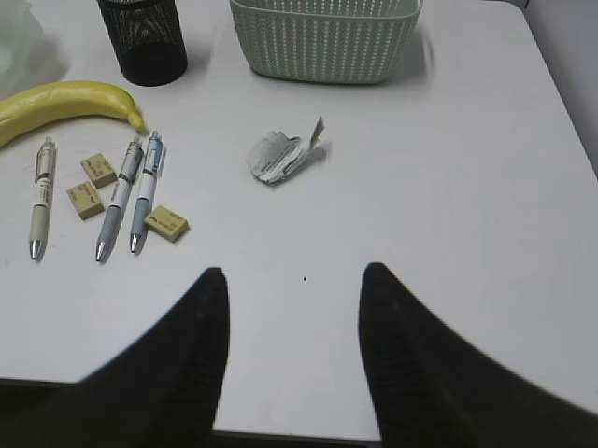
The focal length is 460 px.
The range from the camera to the spot at (318,371) is 325 mm.
Measured from the camera, the spot at (157,196) is 418 mm away.
Looking through the camera, the paper near (281,157) is about 439 mm away.
The actual distance between the paper near (281,157) and the spot at (26,375) is close to 266 mm.
The camera is separated from the spot at (85,375) by 321 mm.
The image puts the spot at (26,375) at a depth of 321 mm.
In this photo, of the spot at (121,410) and the spot at (349,150), the more distant one is the spot at (349,150).
The z-distance from the camera to the spot at (238,132) is 471 mm.
